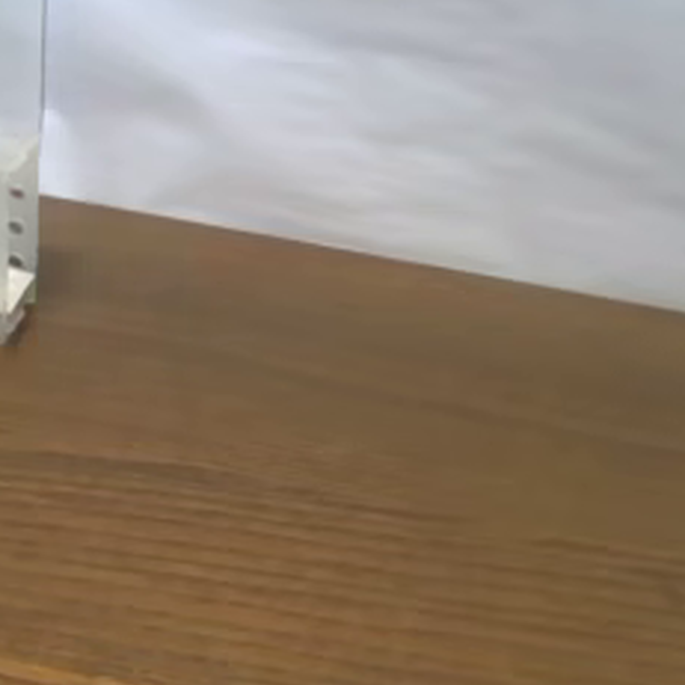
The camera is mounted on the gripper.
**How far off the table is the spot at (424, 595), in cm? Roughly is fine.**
about 0 cm

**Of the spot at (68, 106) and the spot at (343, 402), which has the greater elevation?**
the spot at (68, 106)

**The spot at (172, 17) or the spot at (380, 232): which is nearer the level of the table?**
the spot at (380, 232)

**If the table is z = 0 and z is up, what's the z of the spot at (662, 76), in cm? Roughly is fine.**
about 14 cm

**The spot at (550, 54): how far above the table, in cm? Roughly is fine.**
about 14 cm

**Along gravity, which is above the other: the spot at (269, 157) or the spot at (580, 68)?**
the spot at (580, 68)

